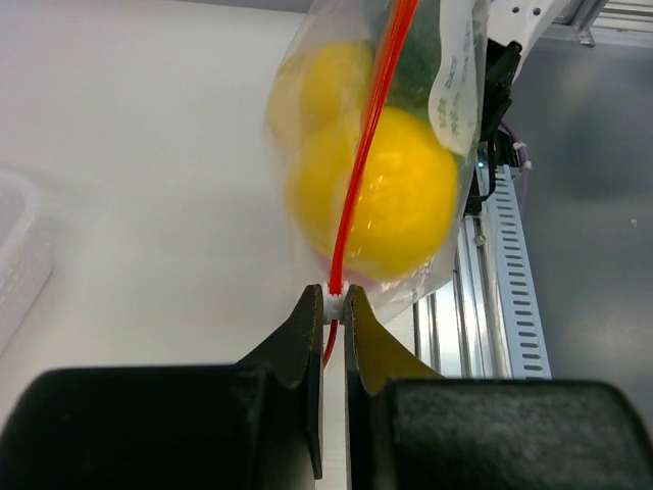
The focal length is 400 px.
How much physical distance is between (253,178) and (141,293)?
0.177m

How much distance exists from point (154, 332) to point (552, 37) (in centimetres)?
73.7

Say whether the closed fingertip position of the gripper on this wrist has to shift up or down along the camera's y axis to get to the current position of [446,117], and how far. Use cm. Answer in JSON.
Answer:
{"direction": "up", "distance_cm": 7.5}

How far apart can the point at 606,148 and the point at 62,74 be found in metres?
0.741

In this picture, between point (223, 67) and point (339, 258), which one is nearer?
point (339, 258)

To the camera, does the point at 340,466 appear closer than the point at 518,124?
Yes

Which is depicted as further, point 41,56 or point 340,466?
point 41,56

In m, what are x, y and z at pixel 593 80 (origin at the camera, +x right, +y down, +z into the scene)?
(0.402, -0.254, 0.606)

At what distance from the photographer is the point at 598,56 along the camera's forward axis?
2.084ft

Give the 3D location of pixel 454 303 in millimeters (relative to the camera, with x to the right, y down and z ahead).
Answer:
(128, 61, 416)

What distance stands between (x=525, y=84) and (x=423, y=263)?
0.545 m

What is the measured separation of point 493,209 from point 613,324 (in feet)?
0.572

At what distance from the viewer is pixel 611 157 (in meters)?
0.532

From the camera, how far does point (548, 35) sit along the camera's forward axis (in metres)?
0.653

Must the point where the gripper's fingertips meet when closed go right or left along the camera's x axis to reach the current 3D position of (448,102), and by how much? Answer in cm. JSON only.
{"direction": "right", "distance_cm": 4.9}

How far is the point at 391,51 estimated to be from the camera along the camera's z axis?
0.128 meters

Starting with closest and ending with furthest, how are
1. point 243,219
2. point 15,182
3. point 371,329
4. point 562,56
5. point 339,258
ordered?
1. point 371,329
2. point 339,258
3. point 15,182
4. point 243,219
5. point 562,56

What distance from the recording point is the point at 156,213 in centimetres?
43.5

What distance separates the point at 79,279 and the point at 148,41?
37.3 cm

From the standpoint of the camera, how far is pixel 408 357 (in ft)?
0.272

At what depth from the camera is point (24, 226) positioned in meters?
0.305

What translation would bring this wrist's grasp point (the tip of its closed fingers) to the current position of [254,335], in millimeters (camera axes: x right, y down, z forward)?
(-75, 67, 232)

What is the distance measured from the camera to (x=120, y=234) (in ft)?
1.377

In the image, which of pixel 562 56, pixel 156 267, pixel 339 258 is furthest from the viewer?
pixel 562 56

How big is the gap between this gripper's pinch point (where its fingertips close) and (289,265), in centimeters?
27.4

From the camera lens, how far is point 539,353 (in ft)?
1.300

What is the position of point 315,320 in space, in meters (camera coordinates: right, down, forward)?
(-0.004, 0.020, 0.108)
